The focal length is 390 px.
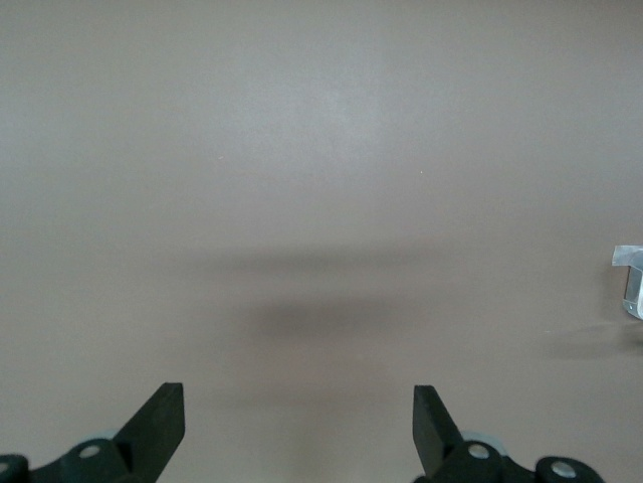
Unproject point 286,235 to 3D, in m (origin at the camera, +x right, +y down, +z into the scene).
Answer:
(-0.053, -0.014, 0.544)

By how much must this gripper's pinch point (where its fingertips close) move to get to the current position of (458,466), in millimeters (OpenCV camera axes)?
(44, -6, -66)

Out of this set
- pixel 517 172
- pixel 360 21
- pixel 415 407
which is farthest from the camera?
pixel 517 172

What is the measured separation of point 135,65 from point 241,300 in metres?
0.341

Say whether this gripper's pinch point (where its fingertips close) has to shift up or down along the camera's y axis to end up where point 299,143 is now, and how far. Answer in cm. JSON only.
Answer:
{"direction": "up", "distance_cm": 19.9}

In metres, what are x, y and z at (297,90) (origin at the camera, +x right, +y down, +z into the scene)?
(-0.035, -0.204, 0.510)

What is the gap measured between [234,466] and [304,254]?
1.173 feet

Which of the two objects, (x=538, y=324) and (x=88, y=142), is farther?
(x=538, y=324)

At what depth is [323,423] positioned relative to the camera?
596 millimetres

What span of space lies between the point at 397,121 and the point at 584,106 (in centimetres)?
25.4

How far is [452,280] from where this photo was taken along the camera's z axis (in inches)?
22.06

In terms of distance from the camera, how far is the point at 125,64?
19.68 inches

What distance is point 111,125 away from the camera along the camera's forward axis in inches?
20.20

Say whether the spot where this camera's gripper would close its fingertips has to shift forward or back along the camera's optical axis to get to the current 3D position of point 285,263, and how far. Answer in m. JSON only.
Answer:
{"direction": "forward", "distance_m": 0.387}

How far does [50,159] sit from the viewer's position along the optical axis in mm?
519

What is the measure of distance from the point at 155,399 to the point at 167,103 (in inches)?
18.49

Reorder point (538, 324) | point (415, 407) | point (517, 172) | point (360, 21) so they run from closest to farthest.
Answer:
point (415, 407) < point (360, 21) < point (517, 172) < point (538, 324)

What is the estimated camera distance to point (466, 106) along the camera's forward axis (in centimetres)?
51.7

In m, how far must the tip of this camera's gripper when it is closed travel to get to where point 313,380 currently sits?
0.442

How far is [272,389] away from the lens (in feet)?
1.918

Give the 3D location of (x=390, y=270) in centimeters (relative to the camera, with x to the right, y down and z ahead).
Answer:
(9.4, 3.5, 55.6)

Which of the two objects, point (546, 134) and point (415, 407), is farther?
point (546, 134)

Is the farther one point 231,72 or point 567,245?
point 567,245

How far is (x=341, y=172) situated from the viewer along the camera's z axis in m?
0.530

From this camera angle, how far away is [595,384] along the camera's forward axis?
0.595 m

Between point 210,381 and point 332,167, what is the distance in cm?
36.2

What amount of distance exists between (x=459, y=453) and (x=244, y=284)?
1.557ft
